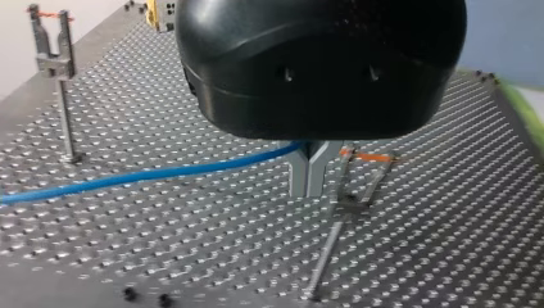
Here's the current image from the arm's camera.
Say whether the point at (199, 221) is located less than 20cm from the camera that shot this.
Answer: Nope.
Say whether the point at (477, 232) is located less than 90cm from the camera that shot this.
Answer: Yep.
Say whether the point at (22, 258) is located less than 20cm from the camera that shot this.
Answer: Nope.
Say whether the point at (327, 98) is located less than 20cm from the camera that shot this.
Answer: Yep.
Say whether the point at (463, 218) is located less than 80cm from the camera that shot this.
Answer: Yep.
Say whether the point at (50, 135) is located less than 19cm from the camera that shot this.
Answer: Nope.
